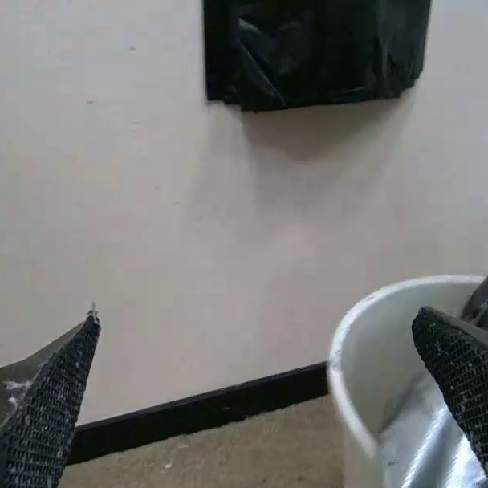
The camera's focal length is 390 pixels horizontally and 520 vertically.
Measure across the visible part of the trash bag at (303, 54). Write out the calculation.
Real size ≈ 30.4 cm
Edges: (205, 54), (423, 54)
Size in pixels = 423 - 205 = 218 px
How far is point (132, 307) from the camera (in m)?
0.602
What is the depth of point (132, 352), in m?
0.627
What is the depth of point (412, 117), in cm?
58.6
